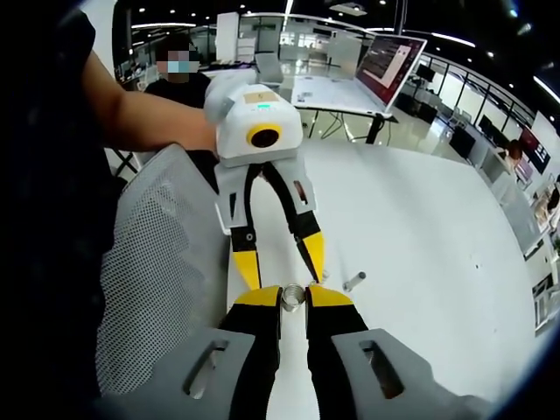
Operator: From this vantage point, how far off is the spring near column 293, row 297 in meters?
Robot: 0.118
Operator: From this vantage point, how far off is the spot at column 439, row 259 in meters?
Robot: 0.295
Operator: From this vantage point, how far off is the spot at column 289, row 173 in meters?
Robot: 0.179
